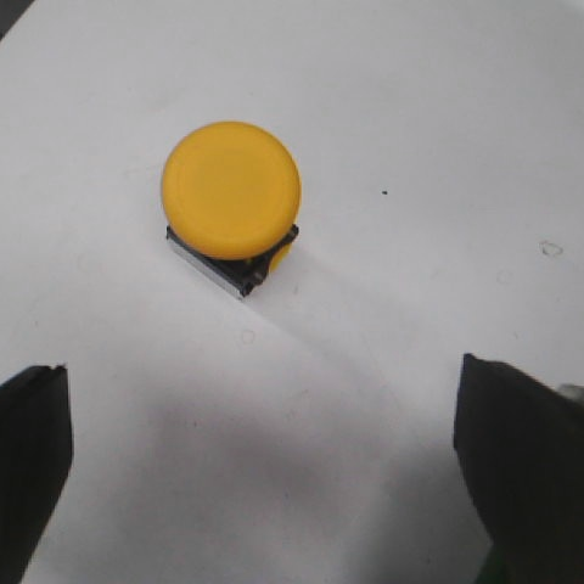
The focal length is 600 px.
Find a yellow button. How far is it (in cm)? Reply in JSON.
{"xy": [231, 183], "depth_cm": 16.2}
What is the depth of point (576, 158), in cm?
25.2
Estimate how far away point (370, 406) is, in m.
0.225
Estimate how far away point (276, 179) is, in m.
0.163
